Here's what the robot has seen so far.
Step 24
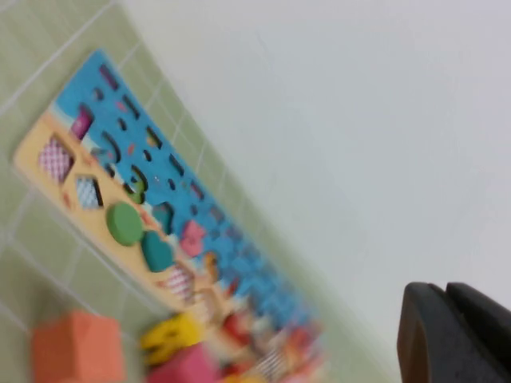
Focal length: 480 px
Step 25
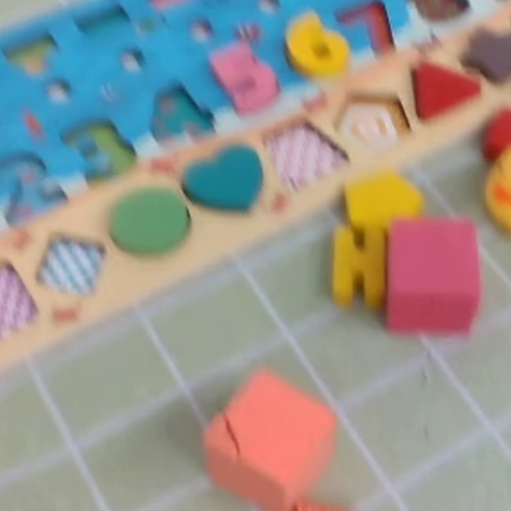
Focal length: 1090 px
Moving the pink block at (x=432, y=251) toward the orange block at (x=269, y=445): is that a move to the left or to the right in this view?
left
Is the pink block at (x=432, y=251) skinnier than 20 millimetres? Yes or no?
no
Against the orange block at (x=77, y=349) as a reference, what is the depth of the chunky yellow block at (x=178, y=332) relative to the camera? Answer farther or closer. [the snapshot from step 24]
farther
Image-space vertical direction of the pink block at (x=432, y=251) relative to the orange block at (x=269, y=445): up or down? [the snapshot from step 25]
up
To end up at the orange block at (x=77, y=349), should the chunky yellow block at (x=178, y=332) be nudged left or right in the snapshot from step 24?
left
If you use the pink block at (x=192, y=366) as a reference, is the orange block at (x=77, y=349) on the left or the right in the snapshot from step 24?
left
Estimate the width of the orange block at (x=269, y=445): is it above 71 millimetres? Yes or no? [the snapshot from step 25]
no
